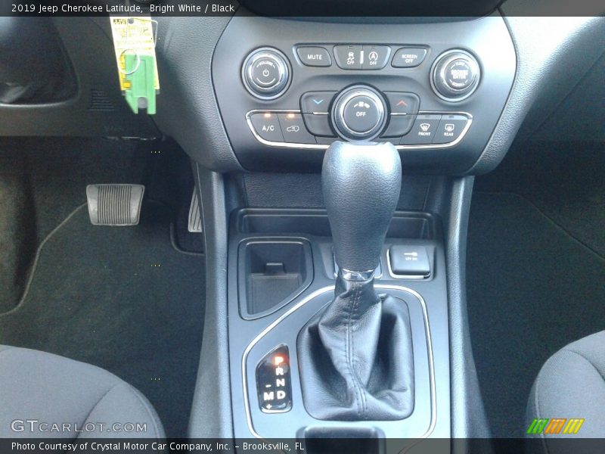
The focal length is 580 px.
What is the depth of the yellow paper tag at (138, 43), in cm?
80.6
